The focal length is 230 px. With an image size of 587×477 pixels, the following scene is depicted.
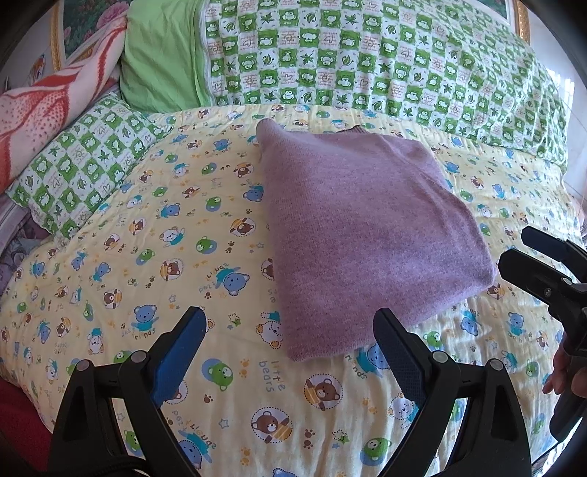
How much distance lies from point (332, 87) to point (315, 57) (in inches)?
3.48

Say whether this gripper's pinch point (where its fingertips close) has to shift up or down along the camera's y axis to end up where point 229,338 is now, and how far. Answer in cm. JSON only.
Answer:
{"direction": "down", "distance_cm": 5.5}

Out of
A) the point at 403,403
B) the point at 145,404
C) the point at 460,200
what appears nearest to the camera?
the point at 145,404

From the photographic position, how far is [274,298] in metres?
0.235

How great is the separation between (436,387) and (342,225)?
167 millimetres

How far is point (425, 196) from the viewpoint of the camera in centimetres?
21.9

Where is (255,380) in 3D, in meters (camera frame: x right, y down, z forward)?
(-0.031, 0.120, 0.177)

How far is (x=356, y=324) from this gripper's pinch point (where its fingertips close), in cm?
7.6

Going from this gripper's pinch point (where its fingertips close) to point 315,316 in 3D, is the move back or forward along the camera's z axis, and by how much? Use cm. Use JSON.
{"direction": "forward", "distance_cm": 5.0}

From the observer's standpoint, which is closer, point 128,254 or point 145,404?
point 145,404

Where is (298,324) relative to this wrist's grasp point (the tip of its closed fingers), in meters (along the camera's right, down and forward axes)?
(0.008, 0.030, 0.052)

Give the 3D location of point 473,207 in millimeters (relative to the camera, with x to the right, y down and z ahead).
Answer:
(333, -71, 307)

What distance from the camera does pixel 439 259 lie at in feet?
0.607

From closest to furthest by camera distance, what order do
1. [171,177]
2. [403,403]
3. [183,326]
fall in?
[183,326], [403,403], [171,177]

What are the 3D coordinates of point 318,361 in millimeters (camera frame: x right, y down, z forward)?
(27, 105, 187)

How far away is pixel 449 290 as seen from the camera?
18.6cm

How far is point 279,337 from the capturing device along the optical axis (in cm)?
20.7

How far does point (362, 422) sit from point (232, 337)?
0.482ft

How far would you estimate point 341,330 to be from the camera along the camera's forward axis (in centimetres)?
17.4

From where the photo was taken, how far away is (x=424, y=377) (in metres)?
0.058

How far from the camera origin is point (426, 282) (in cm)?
18.6

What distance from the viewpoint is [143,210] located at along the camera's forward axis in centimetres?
32.8

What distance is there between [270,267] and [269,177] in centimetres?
10.6

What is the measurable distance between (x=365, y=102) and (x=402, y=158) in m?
0.286

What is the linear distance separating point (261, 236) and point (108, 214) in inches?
12.35

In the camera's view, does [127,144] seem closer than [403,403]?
No

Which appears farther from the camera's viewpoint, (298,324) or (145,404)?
(298,324)
